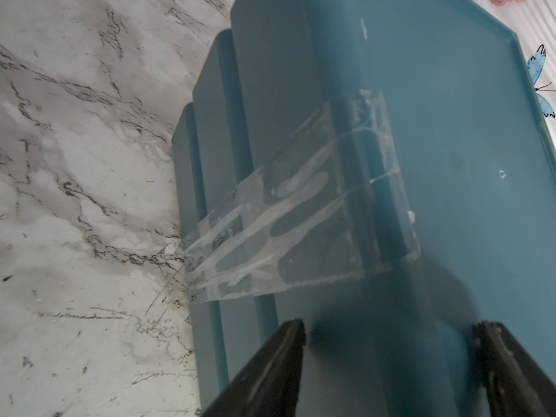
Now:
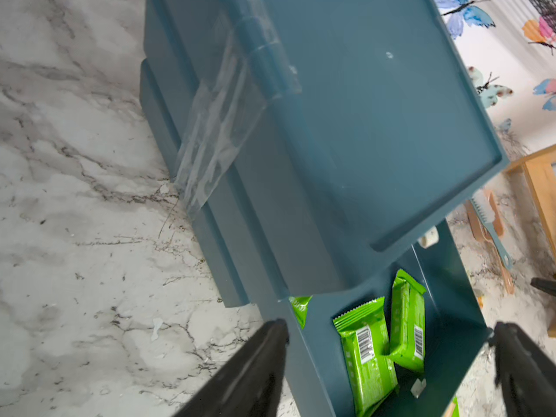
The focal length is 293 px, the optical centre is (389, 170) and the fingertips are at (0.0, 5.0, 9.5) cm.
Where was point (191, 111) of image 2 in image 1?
[232, 192]
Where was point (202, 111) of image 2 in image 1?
[248, 204]
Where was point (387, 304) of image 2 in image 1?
out of view
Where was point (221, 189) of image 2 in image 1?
[241, 299]
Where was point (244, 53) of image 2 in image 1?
[344, 178]
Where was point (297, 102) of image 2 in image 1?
[415, 276]
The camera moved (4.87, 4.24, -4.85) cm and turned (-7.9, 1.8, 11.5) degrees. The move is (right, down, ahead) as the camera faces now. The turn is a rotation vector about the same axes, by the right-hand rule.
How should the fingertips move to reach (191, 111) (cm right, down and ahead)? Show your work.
In image 1: (232, 192)
Lens distortion: small
With the camera's turn undone = (232, 192) rotated by (7.9, -1.8, -11.5) degrees = (225, 184)
Parallax in y = 184 - 111 = 73 px
Pixels from centre = 184 - 170 = 14 px
Depth = (focal length × move down - pixels from centre × move ahead) / parallax = (293 × 4.24 - 14 × (-4.85)) / 73 = (1242.32 - (-67.9)) / 73 = 1310.22 / 73 = 17.9 cm
Right of the camera ≈ -12.1 cm
Down from the camera ≈ -3.4 cm
Offset = (right, down, depth) - fingertips = (-12.1, -3.4, 17.9) - (0.0, 5.0, 9.5) = (-12.1, -8.4, 8.4) cm
Between the fingers? no
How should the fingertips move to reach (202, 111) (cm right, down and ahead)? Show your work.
In image 1: (248, 204)
Lens distortion: small
With the camera's turn undone = (248, 204) rotated by (7.9, -1.8, -11.5) degrees = (244, 192)
Parallax in y = 192 - 111 = 81 px
Pixels from centre = 192 - 170 = 22 px
Depth = (focal length × move down - pixels from centre × move ahead) / parallax = (293 × 4.24 - 22 × (-4.85)) / 81 = (1242.32 - (-106.7)) / 81 = 1349.02 / 81 = 16.7 cm
Right of the camera ≈ -10.7 cm
Down from the camera ≈ -3.2 cm
Offset = (right, down, depth) - fingertips = (-10.7, -3.2, 16.7) - (0.0, 5.0, 9.5) = (-10.7, -8.2, 7.2) cm
Between the fingers? no
